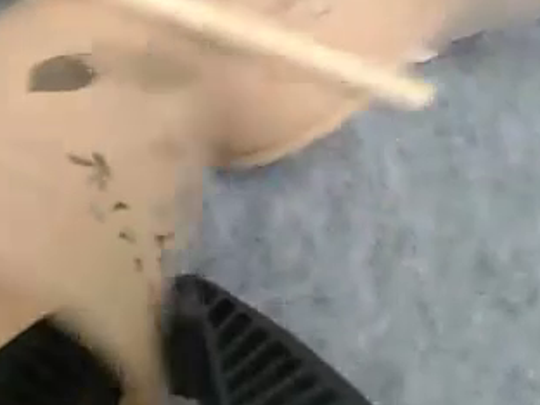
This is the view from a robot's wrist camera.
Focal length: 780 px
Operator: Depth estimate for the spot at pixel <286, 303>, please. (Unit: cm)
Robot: 22.4 centimetres.
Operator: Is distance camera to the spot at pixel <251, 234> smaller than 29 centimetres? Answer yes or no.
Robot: Yes.
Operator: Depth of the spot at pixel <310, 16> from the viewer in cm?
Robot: 15.5 centimetres.
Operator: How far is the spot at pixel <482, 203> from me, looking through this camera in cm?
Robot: 27.6 centimetres.
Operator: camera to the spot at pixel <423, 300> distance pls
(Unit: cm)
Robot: 25.5 centimetres.
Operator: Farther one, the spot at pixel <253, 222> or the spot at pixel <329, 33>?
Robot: The spot at pixel <253, 222>.
